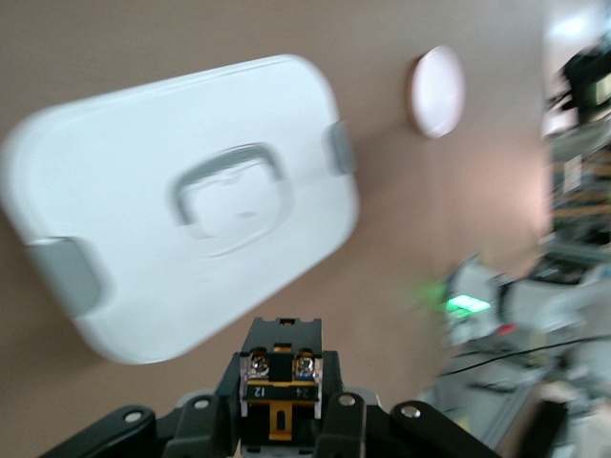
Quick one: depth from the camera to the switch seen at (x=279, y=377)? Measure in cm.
13
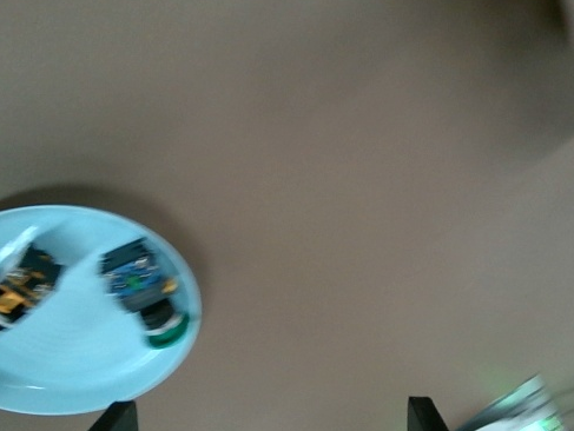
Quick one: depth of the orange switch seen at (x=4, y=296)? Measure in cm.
30
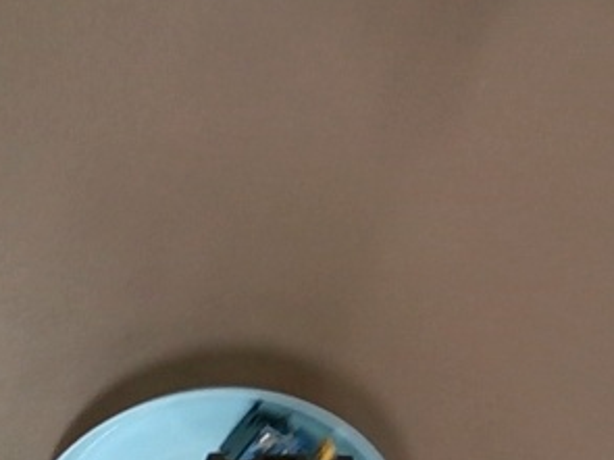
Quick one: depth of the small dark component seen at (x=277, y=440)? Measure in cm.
36
